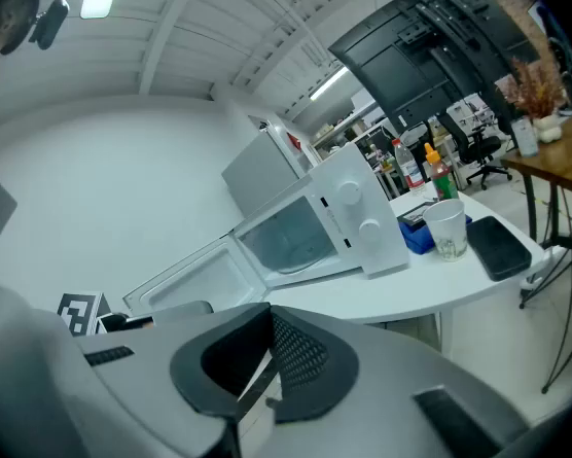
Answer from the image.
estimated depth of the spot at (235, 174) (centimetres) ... 109.4
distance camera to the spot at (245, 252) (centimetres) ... 50.3
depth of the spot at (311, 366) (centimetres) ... 6.4
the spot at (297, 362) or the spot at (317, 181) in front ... spot at (297, 362)
